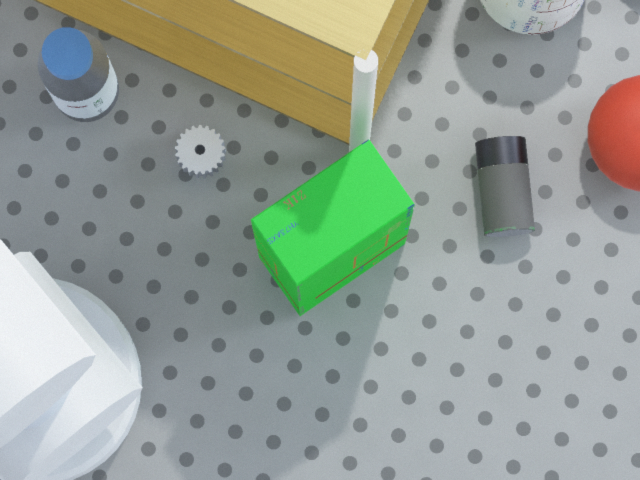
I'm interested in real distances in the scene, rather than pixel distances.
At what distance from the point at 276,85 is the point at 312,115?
0.031 metres

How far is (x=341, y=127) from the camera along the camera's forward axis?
1.587m

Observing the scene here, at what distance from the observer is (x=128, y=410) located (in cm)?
153.6

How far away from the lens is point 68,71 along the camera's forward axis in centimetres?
147.6

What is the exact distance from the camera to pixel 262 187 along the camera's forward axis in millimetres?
1589

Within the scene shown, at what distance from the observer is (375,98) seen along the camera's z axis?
158.9 cm

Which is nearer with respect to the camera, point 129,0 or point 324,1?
point 324,1

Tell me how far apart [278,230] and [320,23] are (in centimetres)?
14.6

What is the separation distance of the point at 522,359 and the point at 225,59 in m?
0.275

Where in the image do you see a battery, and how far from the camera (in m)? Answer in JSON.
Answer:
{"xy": [504, 186], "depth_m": 1.555}

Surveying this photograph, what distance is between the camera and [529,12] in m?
1.535

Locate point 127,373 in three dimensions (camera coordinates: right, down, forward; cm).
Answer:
(-11.6, 8.1, 147.0)

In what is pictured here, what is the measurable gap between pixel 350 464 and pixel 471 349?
0.108 metres

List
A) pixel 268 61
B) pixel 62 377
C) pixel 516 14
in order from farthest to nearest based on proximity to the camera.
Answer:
pixel 516 14 → pixel 268 61 → pixel 62 377

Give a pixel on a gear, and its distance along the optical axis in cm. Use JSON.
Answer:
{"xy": [196, 143], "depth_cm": 157.4}

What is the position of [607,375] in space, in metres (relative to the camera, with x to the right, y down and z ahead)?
(0.186, 0.088, 1.572)

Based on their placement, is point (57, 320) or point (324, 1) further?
point (324, 1)

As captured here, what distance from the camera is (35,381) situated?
1162 mm

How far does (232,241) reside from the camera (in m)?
1.584
